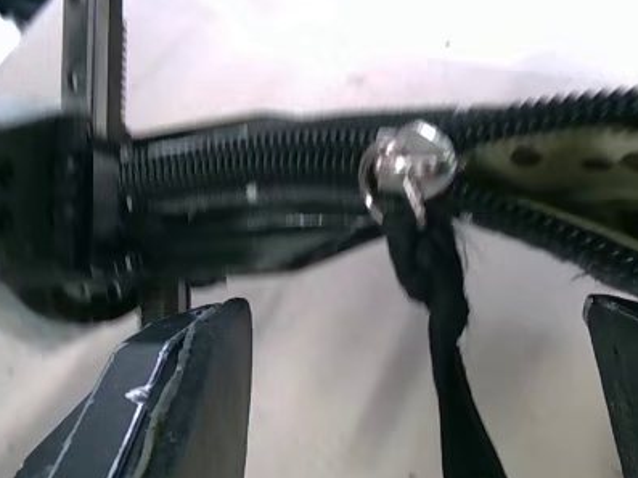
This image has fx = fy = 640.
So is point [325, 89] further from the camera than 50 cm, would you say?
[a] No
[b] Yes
[a]
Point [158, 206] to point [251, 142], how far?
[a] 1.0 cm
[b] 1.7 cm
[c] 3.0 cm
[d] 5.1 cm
[c]
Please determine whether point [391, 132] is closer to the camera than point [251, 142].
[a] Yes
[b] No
[a]
